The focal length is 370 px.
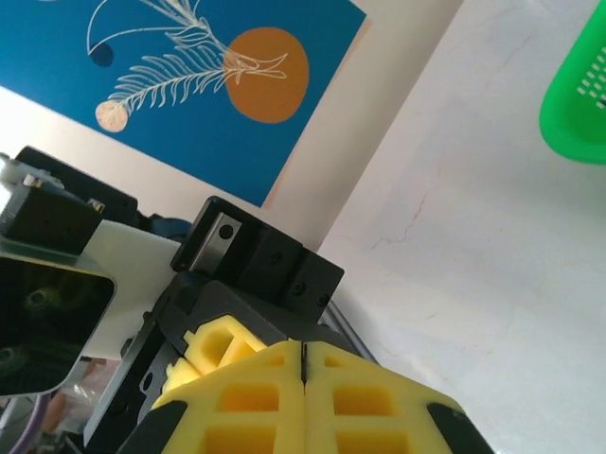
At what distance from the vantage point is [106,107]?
60.4 centimetres

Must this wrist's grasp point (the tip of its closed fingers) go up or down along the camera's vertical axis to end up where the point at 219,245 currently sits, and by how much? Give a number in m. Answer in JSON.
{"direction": "up", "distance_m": 0.026}

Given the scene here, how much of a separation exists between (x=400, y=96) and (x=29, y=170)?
71.2cm

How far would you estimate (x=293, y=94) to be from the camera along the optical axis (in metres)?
0.684

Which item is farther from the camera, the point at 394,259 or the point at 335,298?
the point at 335,298

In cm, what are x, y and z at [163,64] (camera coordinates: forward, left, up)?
(60.7, 22.6, 26.7)

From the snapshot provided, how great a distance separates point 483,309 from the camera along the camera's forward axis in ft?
1.316

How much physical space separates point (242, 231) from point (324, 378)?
0.301 ft

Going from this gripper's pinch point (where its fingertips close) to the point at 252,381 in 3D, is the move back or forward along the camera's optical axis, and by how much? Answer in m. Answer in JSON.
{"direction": "back", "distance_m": 0.023}

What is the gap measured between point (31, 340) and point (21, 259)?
0.030m

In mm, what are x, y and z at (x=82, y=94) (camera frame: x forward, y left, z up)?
(588, 349, 213)

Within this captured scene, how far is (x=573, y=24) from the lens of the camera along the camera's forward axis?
17.59 inches

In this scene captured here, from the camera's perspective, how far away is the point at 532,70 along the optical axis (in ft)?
1.546

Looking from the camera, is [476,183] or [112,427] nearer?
[112,427]

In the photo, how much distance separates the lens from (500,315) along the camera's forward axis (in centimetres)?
38.2

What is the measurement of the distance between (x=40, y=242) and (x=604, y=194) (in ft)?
1.414

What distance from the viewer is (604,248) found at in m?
0.326

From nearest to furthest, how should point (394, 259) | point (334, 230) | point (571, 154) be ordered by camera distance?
point (571, 154)
point (394, 259)
point (334, 230)

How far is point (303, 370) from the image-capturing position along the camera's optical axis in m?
0.075

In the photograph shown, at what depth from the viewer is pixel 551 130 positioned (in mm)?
306

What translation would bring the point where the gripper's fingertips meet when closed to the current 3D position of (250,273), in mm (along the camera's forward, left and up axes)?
(60, 22, 14)

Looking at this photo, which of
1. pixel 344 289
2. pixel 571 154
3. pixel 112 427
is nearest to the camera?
pixel 112 427

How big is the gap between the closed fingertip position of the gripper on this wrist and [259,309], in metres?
0.026

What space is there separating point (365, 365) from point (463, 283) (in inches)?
15.78

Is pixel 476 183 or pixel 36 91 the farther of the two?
pixel 36 91

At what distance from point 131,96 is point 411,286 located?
532 millimetres

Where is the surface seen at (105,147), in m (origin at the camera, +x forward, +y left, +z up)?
(0.624, 0.330, 0.135)
